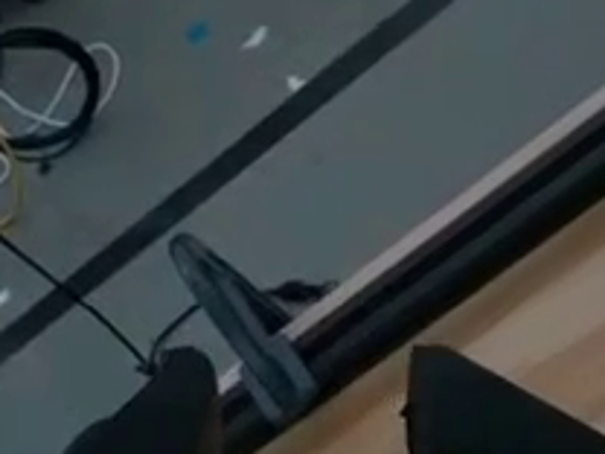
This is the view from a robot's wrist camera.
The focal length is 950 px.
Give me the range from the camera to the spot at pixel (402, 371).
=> Approx. 37 cm
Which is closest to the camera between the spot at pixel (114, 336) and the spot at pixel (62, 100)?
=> The spot at pixel (114, 336)
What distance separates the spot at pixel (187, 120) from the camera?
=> Approx. 186 cm
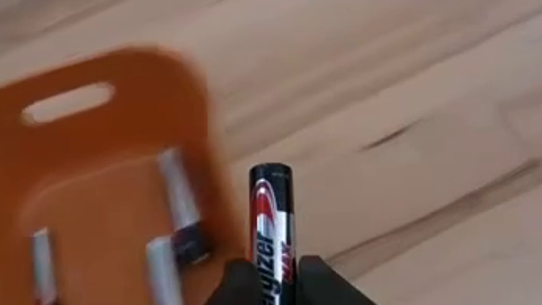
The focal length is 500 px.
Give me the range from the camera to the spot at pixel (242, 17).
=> Approx. 26 cm
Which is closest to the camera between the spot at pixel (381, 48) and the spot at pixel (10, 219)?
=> The spot at pixel (10, 219)
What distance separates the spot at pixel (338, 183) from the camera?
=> Approx. 22 cm
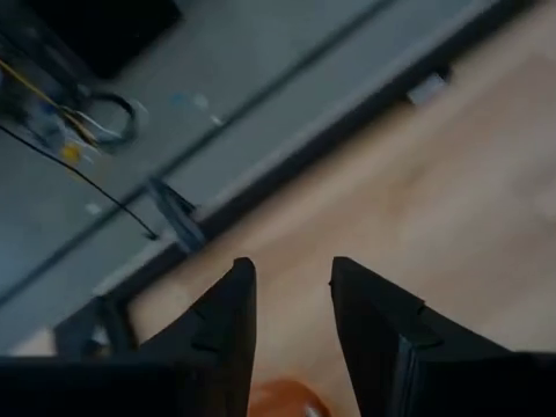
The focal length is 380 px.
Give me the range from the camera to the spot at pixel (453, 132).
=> Approx. 32 cm
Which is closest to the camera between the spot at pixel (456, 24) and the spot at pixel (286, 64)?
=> The spot at pixel (456, 24)
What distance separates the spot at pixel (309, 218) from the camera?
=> Approx. 34 cm
